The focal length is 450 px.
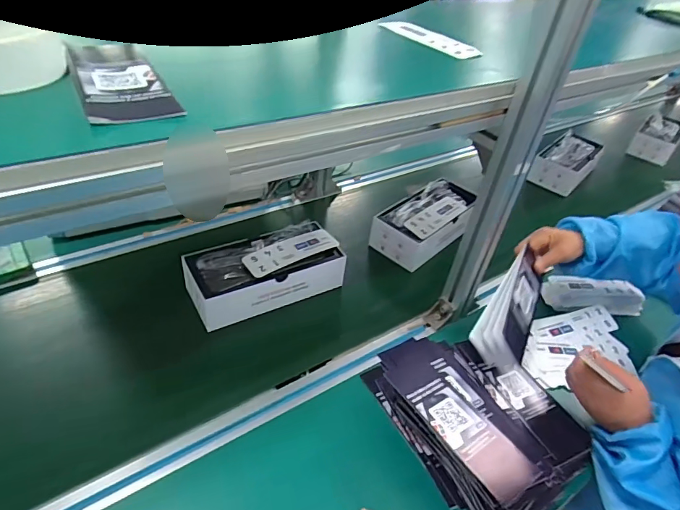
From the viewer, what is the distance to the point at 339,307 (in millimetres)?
829

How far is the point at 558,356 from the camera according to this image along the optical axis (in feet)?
2.502

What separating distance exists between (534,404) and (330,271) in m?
0.389

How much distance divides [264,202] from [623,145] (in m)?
1.169

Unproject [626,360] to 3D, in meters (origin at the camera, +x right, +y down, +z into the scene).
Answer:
(0.501, 0.184, 0.786)

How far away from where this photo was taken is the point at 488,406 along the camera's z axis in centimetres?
58.9

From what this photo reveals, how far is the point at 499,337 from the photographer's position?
61.7cm

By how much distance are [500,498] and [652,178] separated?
49.34 inches

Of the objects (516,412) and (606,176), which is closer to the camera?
(516,412)

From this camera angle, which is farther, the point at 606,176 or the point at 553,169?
the point at 606,176

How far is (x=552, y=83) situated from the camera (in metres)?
0.543

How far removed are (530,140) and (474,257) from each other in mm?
206

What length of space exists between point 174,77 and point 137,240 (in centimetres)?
33.6

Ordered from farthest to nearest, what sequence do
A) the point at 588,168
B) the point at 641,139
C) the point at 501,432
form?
the point at 641,139 > the point at 588,168 > the point at 501,432

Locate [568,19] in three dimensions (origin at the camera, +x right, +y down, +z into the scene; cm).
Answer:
(25.3, -26.1, 49.8)

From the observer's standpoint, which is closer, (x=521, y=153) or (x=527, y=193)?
(x=521, y=153)

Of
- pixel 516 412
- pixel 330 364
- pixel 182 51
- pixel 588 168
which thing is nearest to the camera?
pixel 516 412

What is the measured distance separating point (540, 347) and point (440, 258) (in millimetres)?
264

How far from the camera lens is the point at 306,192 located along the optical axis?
1.062 metres

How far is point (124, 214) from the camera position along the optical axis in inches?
35.26

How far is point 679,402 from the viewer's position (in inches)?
23.05

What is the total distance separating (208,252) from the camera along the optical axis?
77.6 cm

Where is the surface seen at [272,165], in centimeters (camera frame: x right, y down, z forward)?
(-8.4, -11.0, 55.6)
